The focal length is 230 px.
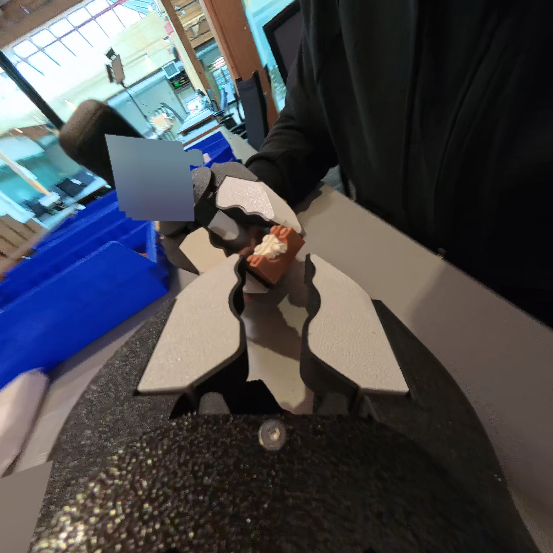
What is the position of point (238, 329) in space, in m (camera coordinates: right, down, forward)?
(-0.013, 0.018, 0.079)

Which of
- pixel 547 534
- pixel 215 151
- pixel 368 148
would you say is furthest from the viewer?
pixel 215 151

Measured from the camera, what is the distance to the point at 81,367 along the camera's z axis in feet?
0.992

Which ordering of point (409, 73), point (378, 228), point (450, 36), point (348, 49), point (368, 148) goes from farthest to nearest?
point (378, 228) → point (368, 148) → point (348, 49) → point (409, 73) → point (450, 36)

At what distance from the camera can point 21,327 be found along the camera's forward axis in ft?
0.916

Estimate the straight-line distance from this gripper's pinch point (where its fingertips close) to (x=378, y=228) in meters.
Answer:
0.173

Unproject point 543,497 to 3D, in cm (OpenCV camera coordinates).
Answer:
(11.6, 9.6, 10.1)

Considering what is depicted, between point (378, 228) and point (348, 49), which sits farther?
point (378, 228)

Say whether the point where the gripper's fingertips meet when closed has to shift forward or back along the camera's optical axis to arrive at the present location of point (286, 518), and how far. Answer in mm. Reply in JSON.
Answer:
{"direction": "back", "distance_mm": 104}

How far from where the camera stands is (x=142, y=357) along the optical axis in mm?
69

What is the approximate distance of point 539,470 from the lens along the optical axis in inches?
4.18

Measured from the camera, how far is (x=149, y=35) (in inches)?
175.34

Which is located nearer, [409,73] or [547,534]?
[547,534]

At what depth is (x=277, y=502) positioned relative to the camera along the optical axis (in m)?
0.040

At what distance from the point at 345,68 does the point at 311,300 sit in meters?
0.257

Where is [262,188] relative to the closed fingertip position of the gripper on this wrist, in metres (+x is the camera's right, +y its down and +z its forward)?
(-0.009, -0.051, 0.020)

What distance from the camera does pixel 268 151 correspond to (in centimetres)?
34.2

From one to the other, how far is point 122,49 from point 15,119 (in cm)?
244.4

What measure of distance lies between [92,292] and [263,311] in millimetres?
227

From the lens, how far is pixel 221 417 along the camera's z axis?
5.2cm

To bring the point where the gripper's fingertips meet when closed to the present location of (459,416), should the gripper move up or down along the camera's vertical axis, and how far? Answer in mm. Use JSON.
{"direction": "down", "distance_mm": 44}

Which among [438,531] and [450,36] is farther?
[450,36]

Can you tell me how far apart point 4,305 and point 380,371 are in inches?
23.87

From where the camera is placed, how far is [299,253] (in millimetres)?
290

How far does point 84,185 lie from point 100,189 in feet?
3.619

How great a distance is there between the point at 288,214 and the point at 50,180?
7.000m

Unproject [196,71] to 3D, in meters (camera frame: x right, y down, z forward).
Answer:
(-1.435, -3.666, 4.151)
